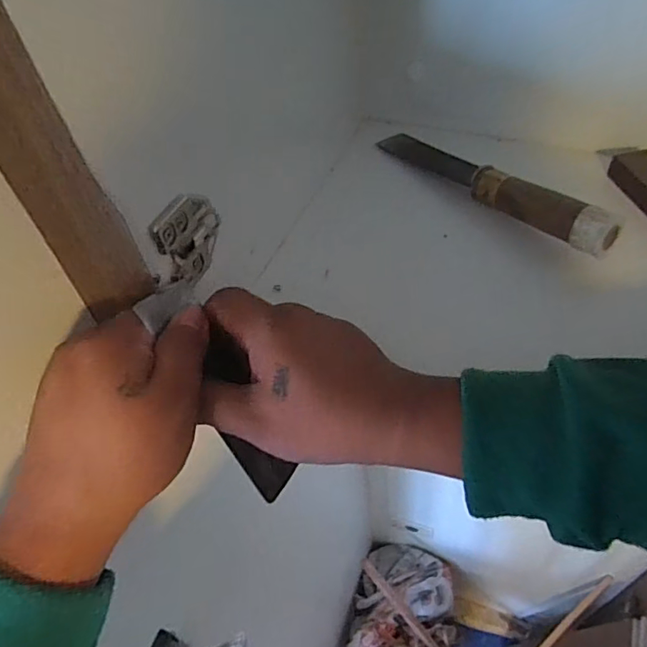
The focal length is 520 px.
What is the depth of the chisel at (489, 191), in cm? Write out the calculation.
Edges: (393, 135), (615, 241)
Real size ≈ 20.8 cm
Apparent size = √((615 - 393)² + (241 - 135)²) = 246 px
Distance = focal length · real size / apparent size = 520 · 20.8 / 246 = 44.0 cm
